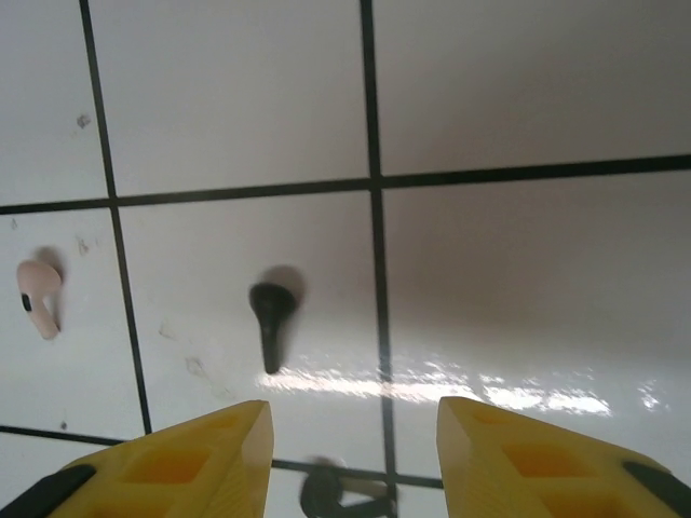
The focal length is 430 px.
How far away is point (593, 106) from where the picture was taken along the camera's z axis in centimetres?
11.0

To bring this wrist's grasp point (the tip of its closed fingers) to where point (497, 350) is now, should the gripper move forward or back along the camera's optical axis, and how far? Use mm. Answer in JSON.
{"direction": "forward", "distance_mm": 35}

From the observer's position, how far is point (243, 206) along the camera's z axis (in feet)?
0.470

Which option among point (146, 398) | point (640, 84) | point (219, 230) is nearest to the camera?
point (640, 84)

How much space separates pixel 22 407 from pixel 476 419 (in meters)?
0.208

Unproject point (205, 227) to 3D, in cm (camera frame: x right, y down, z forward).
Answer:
(-4.9, -1.3, 14.9)

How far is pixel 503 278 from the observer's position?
0.408ft

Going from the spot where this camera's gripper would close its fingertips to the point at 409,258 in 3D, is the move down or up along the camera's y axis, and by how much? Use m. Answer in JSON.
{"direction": "up", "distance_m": 0.036}

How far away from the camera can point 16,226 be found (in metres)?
0.173

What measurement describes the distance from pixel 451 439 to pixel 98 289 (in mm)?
147

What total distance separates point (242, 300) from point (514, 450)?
0.104 metres

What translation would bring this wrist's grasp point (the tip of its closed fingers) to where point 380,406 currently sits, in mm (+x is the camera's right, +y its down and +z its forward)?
(10, 13, 49)

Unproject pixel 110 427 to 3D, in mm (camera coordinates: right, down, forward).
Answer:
(-99, 69, 178)

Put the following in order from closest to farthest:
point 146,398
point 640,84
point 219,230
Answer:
point 640,84, point 219,230, point 146,398

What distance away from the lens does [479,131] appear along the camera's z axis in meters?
0.119

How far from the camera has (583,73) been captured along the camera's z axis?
110 mm

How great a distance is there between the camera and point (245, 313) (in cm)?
15.0

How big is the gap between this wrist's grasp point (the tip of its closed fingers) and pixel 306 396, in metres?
0.060

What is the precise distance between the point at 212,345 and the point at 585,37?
0.491 feet

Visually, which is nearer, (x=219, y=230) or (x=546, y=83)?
(x=546, y=83)

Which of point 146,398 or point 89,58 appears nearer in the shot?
point 89,58

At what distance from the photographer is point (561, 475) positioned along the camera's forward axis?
69mm

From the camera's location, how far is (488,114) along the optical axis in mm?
118

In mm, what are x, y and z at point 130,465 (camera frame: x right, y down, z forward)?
(-33, 31, 65)

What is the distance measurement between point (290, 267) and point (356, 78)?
6.2cm

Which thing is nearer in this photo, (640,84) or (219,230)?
(640,84)

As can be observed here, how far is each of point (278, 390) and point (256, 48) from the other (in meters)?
0.114
